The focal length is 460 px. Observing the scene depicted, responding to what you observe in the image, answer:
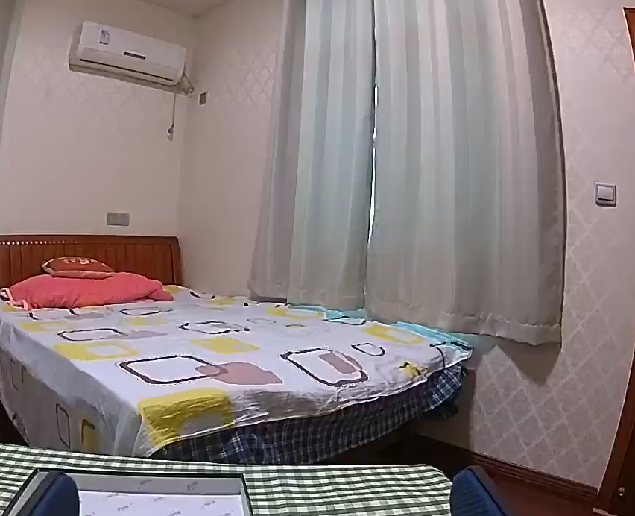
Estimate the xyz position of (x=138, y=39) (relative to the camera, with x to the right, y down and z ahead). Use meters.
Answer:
(-1.203, -1.642, 2.860)

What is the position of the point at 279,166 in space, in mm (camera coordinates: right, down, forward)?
(-202, -519, 2548)

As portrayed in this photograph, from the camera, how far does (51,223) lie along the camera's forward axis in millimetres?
2586

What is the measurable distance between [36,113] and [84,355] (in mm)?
2165

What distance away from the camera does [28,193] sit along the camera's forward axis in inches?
96.69

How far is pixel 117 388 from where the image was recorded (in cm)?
87.0

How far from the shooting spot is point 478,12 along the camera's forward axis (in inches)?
72.20

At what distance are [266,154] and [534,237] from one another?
1719 mm

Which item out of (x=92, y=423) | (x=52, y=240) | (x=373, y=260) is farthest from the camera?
(x=52, y=240)

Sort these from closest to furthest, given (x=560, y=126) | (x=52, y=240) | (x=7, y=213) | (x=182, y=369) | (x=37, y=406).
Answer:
(x=182, y=369), (x=37, y=406), (x=560, y=126), (x=7, y=213), (x=52, y=240)

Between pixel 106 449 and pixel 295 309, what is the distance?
1.647 metres

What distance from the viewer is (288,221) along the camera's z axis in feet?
8.269

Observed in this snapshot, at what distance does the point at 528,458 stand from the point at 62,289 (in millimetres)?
2423

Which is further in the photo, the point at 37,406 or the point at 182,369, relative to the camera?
the point at 37,406

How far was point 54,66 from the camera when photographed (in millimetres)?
2524

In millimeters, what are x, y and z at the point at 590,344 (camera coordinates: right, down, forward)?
(1091, 284, 1557)

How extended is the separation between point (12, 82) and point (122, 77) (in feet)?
2.709

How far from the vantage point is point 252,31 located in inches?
116.45

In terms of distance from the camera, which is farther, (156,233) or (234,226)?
(156,233)

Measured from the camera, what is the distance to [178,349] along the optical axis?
4.250 ft

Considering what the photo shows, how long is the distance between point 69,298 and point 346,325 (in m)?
1.430

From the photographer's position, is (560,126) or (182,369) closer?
(182,369)

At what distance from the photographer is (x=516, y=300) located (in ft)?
5.574
